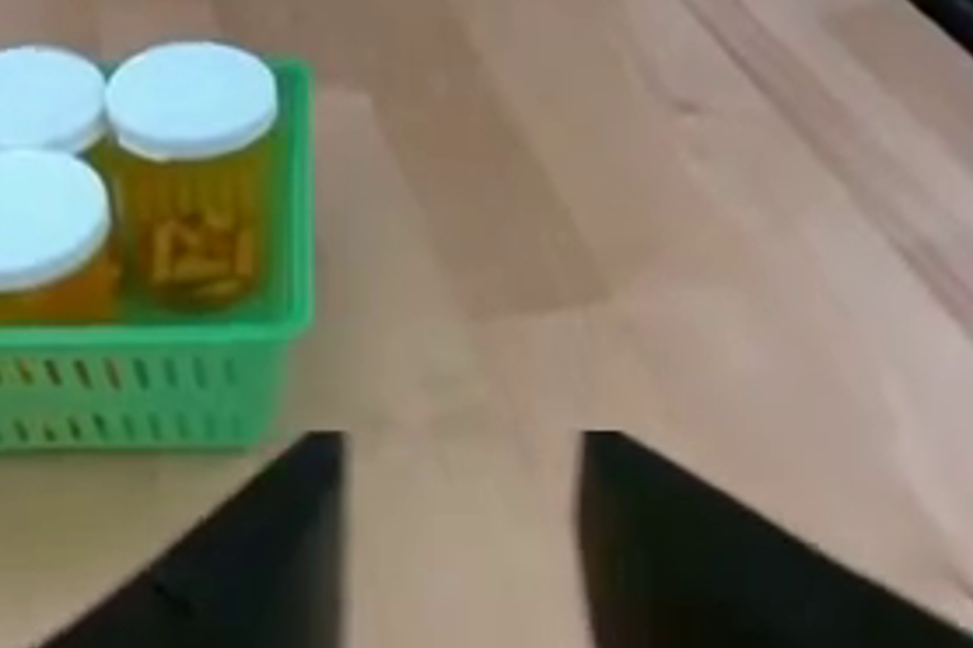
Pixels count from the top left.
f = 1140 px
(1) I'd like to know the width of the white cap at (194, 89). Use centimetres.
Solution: 4.5 cm
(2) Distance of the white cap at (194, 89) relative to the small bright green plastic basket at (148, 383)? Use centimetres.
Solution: 8.3 cm
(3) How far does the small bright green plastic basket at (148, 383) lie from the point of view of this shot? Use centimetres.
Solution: 27.2 cm
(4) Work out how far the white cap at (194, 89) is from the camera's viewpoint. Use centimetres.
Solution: 30.4 cm
